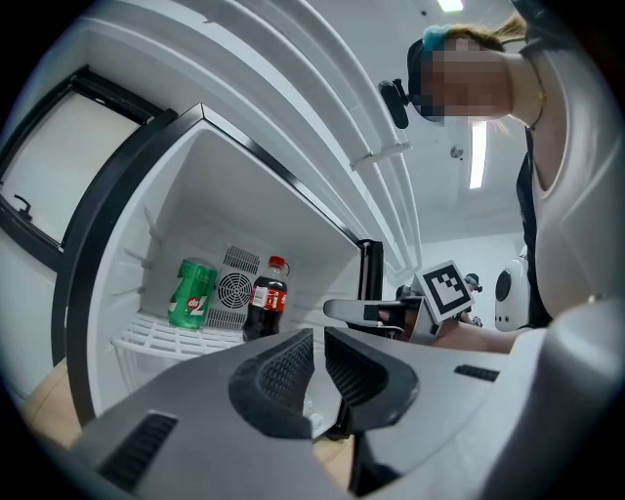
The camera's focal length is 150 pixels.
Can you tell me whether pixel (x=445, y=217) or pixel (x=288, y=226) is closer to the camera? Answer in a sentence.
Between pixel (x=288, y=226) and pixel (x=445, y=217), the nearer to the camera turns out to be pixel (x=288, y=226).

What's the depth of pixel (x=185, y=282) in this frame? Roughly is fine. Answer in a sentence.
The image puts pixel (x=185, y=282) at a depth of 18 cm.

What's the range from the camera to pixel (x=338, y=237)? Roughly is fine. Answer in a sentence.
Measured from the camera, pixel (x=338, y=237) is 30 cm away.

